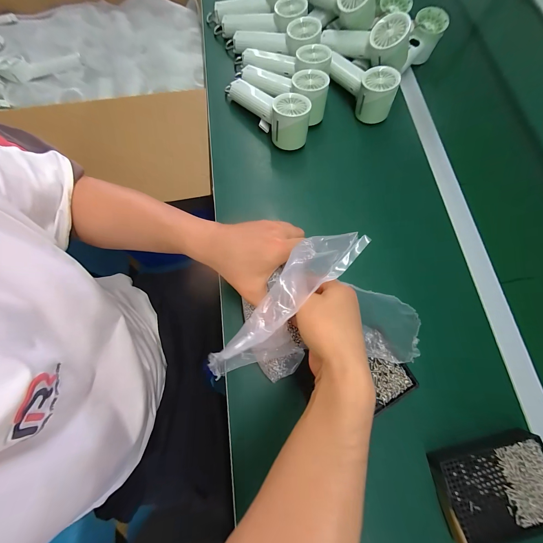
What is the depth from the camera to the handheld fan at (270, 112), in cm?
41.1
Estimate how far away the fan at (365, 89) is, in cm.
43.9
